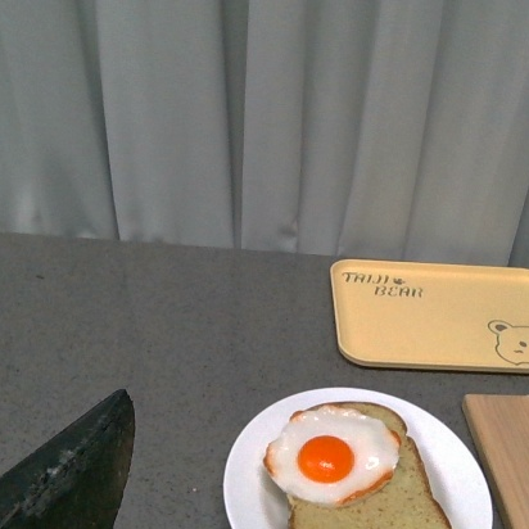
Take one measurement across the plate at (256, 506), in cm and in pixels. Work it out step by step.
Real size ≈ 19.5 cm
Opposite edges: (225, 502), (491, 502)
Apparent size = 491 - 225 = 266 px
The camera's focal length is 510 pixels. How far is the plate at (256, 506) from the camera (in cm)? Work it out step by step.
Distance = focal length · real size / apparent size = 510 · 19.5 / 266 = 37.4 cm
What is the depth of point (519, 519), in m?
0.384
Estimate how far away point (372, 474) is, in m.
0.369
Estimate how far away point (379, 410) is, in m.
0.427
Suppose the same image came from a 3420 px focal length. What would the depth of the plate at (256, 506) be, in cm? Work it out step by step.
Distance = focal length · real size / apparent size = 3420 · 19.5 / 266 = 250.7 cm
